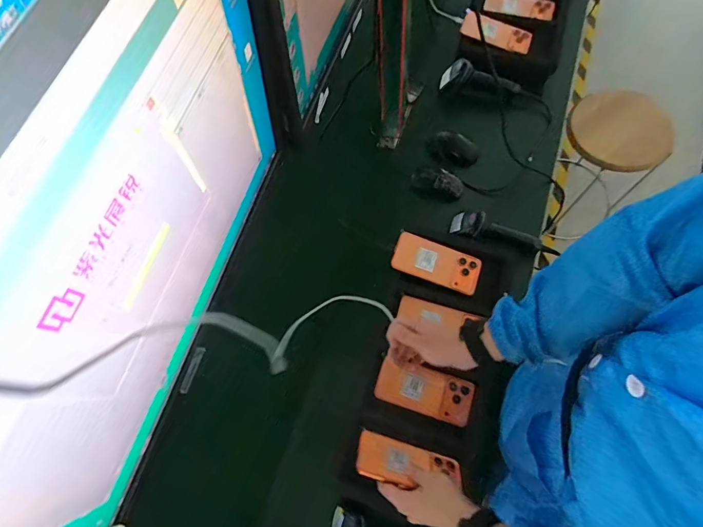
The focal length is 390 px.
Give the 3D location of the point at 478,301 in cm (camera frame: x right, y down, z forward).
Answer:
(23.5, 7.1, 72.1)

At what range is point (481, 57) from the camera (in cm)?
91.7

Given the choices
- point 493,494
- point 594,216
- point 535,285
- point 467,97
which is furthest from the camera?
point 594,216

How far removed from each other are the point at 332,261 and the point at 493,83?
55.8 cm

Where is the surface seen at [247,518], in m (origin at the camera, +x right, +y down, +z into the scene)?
(-0.178, 0.436, 0.668)

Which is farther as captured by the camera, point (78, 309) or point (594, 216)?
point (594, 216)

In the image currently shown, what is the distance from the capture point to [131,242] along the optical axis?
19.9cm

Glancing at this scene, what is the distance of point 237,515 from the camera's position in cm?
66.9

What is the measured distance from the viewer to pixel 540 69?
0.91m

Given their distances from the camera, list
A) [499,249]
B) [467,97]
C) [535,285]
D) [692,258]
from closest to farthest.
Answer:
1. [692,258]
2. [535,285]
3. [499,249]
4. [467,97]

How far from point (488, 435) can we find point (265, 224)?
20.75 inches

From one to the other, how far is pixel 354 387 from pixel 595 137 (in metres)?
1.19

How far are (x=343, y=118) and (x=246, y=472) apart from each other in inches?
28.70

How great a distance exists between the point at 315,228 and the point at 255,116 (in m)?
0.41

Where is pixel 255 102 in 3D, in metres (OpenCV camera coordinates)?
(-0.074, -0.124, 0.299)

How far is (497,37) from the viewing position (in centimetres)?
90.5

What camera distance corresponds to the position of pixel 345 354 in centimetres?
71.4

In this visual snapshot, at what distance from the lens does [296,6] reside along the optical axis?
303mm

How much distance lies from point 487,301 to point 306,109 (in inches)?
19.40

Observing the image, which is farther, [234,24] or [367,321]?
[367,321]

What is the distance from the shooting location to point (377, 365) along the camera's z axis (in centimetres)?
71.2

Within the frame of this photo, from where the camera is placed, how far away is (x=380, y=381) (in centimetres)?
69.1

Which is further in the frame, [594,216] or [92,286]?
[594,216]
